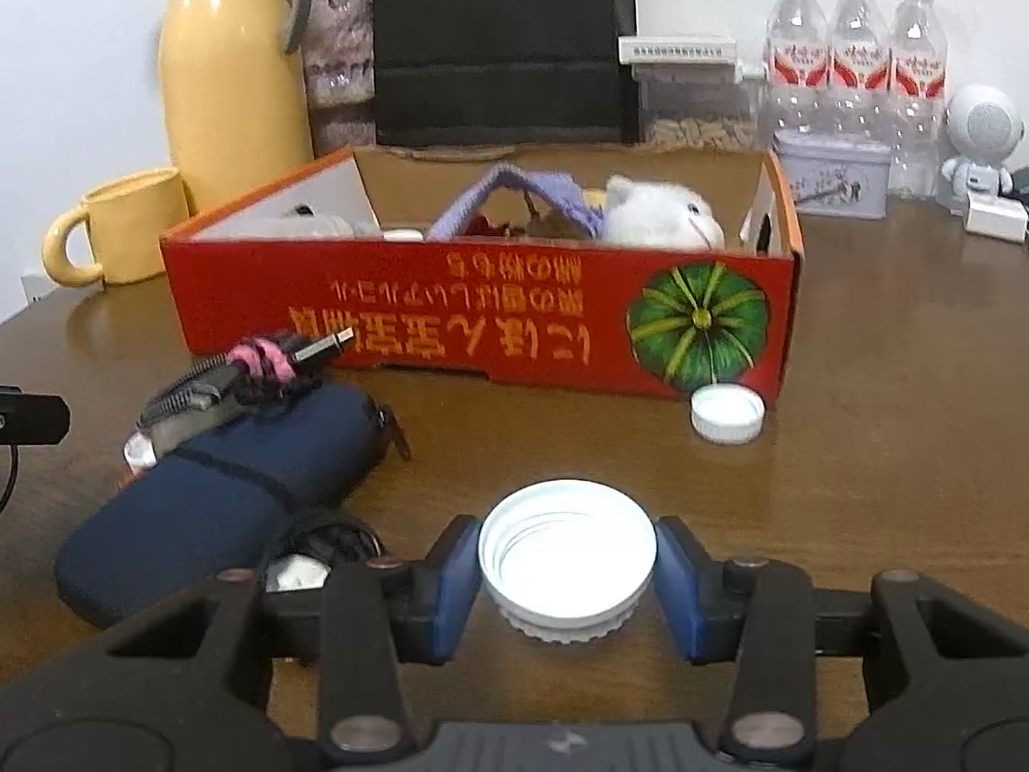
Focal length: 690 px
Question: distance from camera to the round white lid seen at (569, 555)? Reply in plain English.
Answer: The round white lid seen at (569, 555) has a depth from the camera of 13.5 centimetres.

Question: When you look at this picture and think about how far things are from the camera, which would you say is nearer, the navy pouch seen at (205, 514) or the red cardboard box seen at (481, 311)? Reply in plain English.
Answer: Between the red cardboard box seen at (481, 311) and the navy pouch seen at (205, 514), the nearer to the camera turns out to be the navy pouch.

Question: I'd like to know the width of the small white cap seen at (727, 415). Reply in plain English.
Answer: Measured across, the small white cap seen at (727, 415) comes to 3.1 centimetres.

